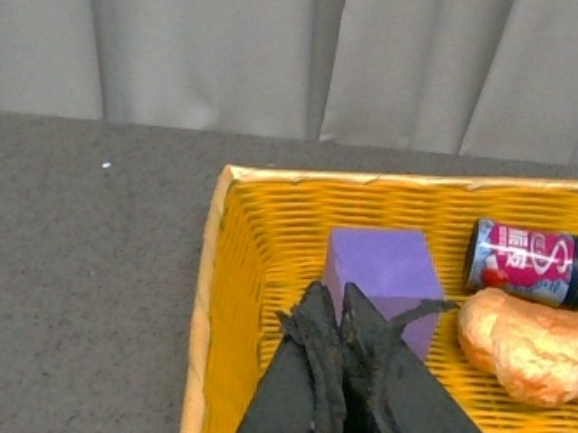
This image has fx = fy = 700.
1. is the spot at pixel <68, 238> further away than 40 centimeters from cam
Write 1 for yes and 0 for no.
1
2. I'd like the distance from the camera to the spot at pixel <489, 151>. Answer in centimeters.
63.2 centimeters
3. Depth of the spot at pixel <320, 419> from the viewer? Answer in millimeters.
73 millimeters
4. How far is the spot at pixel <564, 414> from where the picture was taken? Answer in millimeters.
418 millimeters
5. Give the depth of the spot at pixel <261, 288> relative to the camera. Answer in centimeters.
47.1 centimeters
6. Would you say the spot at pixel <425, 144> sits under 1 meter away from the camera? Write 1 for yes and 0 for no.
1
